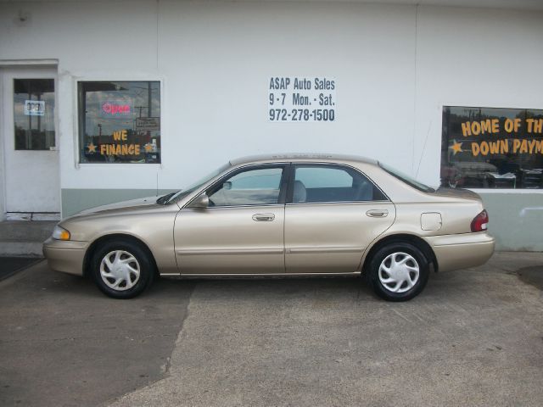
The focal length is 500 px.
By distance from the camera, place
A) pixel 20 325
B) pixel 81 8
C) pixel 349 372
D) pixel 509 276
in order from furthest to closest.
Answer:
pixel 81 8 > pixel 509 276 > pixel 20 325 > pixel 349 372

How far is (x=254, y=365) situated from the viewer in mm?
3982

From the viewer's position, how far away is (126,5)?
7.79 meters

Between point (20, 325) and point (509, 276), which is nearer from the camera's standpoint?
point (20, 325)

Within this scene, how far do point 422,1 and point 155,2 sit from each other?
13.4 feet

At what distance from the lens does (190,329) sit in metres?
4.71

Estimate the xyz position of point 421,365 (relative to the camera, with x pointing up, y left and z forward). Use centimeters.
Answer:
(-128, -119, 399)

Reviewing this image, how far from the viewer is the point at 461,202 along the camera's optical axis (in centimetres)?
541

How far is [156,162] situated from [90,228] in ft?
9.21

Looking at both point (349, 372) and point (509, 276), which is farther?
point (509, 276)

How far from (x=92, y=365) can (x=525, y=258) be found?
21.2 ft

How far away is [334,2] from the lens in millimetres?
7742

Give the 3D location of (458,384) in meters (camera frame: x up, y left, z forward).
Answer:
(-1.33, -1.37, 3.69)

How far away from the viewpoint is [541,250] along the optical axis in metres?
8.12

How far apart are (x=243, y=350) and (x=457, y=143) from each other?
5503mm

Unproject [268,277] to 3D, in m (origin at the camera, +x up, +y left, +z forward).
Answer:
(-0.80, 0.03, 5.45)

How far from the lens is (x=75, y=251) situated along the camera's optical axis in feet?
17.8

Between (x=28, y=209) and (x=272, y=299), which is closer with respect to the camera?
(x=272, y=299)

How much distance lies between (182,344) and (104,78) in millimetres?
5143

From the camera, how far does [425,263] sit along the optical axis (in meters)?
5.35

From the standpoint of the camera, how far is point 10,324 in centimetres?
482

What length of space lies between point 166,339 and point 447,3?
6501 millimetres

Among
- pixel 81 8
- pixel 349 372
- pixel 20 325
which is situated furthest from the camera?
pixel 81 8
